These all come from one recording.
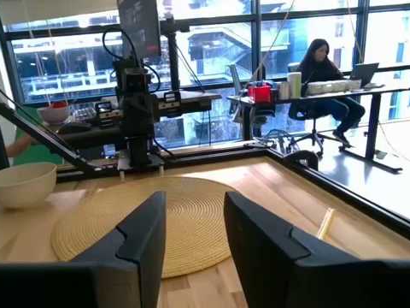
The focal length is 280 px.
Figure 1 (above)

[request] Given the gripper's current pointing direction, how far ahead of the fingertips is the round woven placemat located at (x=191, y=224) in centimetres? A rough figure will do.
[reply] 29
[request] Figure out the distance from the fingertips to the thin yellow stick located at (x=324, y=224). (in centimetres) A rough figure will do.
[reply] 40
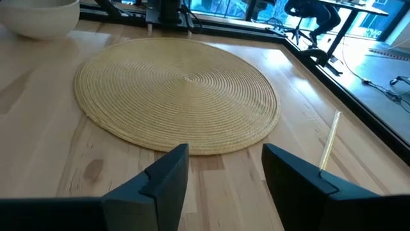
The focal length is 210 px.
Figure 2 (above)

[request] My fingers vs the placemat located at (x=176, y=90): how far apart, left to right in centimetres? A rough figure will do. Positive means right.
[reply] -7
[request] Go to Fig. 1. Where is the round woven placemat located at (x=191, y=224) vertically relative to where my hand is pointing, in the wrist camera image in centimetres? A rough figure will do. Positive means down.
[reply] +21
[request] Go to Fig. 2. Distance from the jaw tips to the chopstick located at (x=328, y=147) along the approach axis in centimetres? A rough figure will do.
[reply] 19
